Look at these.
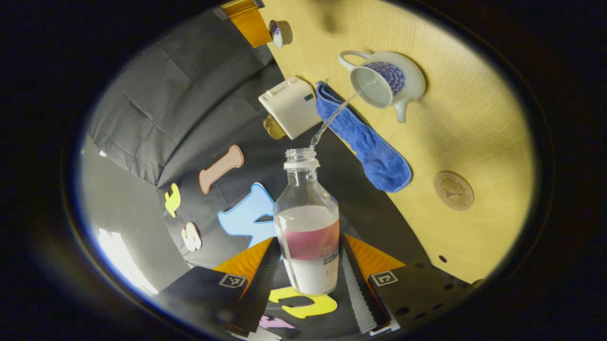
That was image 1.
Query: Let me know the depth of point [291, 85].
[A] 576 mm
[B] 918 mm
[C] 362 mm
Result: [C]
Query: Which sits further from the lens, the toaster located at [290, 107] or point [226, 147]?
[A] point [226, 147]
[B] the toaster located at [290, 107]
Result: [A]
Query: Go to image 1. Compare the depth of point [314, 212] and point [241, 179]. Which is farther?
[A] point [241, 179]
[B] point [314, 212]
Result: [A]
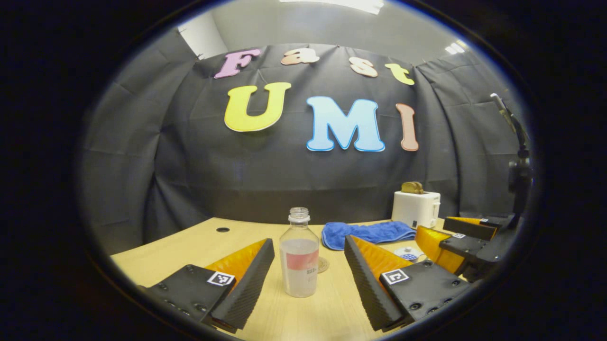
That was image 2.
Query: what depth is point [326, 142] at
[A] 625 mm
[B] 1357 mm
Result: [A]
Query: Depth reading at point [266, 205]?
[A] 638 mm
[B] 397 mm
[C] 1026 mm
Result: [A]
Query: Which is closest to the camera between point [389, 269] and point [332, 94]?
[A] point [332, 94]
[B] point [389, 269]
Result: [B]
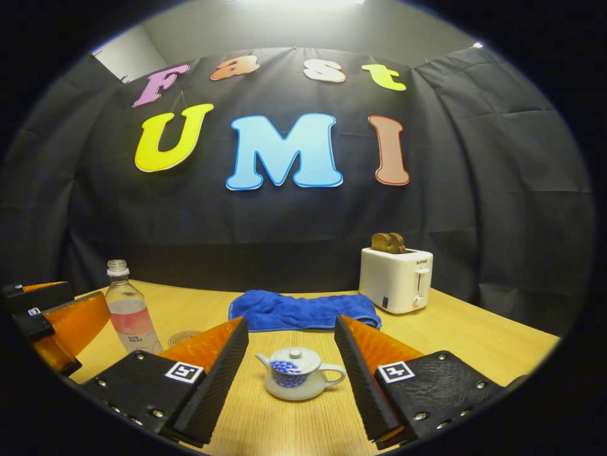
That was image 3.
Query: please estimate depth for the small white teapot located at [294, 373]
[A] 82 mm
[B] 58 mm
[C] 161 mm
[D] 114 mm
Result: [C]
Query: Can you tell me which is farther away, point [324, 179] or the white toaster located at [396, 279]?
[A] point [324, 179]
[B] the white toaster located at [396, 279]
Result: [A]
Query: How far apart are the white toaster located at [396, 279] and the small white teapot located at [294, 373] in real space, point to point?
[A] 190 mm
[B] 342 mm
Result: [B]
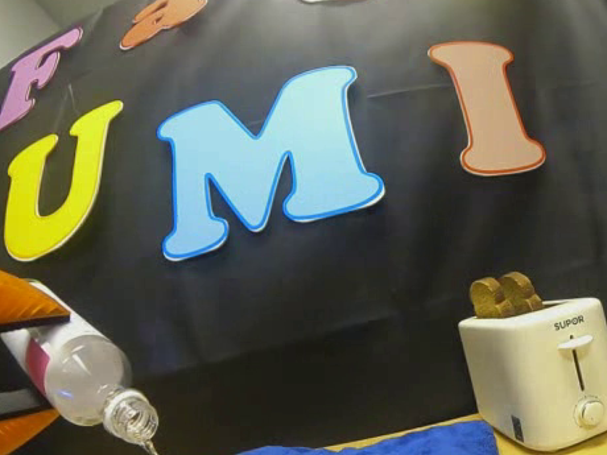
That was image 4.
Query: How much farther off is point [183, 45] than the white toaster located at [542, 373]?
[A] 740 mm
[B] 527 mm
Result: [B]
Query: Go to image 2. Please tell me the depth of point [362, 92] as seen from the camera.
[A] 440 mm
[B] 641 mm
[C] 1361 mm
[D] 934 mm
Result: [B]
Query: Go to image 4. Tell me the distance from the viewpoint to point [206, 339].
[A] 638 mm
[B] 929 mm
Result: [A]
